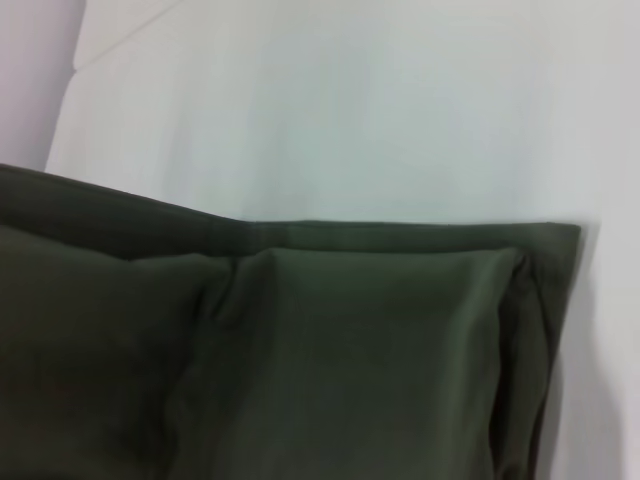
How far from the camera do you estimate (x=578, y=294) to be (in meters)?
0.242

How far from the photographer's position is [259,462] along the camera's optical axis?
0.342 metres

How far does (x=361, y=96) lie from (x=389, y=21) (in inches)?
1.90

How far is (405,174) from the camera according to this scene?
0.329 meters

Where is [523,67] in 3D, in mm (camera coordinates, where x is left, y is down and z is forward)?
(-94, -83, 290)

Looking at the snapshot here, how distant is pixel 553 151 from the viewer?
0.267 metres

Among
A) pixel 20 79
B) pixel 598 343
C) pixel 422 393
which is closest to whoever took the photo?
pixel 598 343

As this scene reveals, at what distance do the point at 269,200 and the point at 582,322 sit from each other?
236mm

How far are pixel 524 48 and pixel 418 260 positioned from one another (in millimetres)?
113

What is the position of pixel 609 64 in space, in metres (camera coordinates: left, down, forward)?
(-0.119, -0.075, 0.258)

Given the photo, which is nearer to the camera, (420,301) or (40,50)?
(420,301)

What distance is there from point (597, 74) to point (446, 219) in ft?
0.299

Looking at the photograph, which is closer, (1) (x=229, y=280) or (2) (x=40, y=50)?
(1) (x=229, y=280)

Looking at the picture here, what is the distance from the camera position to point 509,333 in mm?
256

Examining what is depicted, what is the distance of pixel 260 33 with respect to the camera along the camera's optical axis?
1.610 feet

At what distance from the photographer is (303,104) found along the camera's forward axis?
419mm

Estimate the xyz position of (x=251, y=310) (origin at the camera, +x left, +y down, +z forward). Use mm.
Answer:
(46, 42, 374)

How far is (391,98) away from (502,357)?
0.169m

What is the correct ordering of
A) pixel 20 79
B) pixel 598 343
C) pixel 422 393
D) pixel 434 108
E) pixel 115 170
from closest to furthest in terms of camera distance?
1. pixel 598 343
2. pixel 422 393
3. pixel 434 108
4. pixel 115 170
5. pixel 20 79

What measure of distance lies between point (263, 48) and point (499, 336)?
1.049ft

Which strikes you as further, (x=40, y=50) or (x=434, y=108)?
(x=40, y=50)

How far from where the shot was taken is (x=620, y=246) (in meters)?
0.235

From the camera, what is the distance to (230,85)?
506mm
